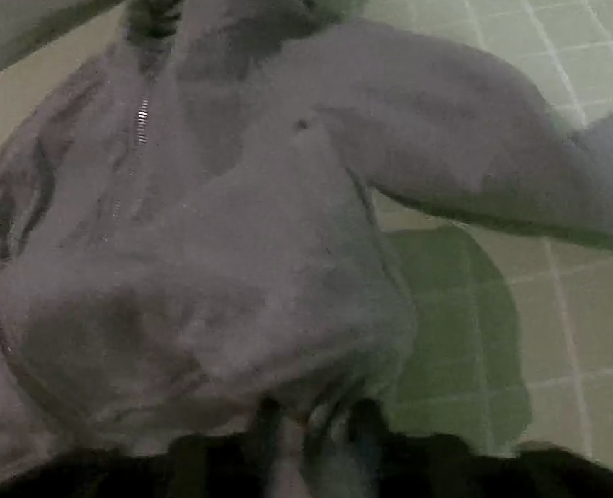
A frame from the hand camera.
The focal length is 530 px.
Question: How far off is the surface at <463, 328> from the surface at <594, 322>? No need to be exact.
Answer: approximately 6 centimetres

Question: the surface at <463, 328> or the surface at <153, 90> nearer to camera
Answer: the surface at <463, 328>

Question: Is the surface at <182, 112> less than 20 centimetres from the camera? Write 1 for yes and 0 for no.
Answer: 0

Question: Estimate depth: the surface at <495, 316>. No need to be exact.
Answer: approximately 21 centimetres

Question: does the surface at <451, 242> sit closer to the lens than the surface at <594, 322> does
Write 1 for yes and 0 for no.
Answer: 0

